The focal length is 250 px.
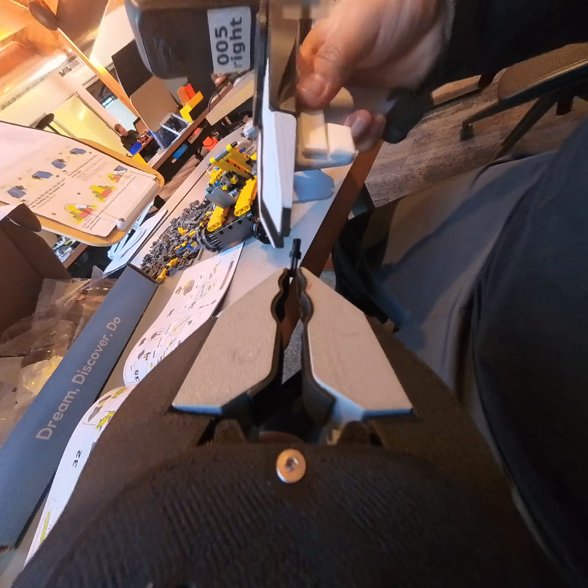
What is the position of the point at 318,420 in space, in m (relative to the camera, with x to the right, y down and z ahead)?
(0.008, 0.039, 0.077)

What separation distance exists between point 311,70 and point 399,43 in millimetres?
63

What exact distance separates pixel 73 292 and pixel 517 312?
1.506ft

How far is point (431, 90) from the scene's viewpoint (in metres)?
0.192

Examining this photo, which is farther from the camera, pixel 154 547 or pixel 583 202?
pixel 583 202

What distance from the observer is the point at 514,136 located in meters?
0.886

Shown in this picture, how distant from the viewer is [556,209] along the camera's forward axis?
0.128 m

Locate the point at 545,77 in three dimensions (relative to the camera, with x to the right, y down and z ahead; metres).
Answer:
(0.258, -0.222, 0.253)

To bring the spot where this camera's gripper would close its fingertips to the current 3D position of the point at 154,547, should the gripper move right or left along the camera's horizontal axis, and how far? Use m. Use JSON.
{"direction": "left", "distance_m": 0.022}

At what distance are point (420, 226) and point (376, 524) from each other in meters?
0.330

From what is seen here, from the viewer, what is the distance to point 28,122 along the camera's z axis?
481.1 centimetres

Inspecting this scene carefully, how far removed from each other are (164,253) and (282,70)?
44.1 cm

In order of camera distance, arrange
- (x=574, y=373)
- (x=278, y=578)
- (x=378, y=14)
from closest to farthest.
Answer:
(x=278, y=578) < (x=574, y=373) < (x=378, y=14)

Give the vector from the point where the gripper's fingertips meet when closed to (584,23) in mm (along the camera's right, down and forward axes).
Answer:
(187, -159, 6)

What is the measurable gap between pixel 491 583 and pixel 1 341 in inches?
18.01

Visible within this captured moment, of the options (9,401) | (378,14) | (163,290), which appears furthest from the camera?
(163,290)

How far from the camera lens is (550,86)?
25.5 centimetres

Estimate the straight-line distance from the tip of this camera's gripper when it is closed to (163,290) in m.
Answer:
0.318

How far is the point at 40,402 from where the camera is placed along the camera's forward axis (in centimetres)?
26.0

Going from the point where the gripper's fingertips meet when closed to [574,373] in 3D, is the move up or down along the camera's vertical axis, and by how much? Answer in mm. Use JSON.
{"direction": "down", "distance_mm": 49}

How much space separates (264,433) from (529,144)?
1.395 m

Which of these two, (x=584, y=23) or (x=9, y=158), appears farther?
(x=9, y=158)

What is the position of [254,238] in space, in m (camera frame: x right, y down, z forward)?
(-0.052, -0.072, 0.320)

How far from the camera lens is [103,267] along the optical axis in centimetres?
165.4

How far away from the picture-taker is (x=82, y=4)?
167.51 inches

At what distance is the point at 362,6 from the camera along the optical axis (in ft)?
0.474

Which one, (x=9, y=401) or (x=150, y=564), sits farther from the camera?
(x=9, y=401)
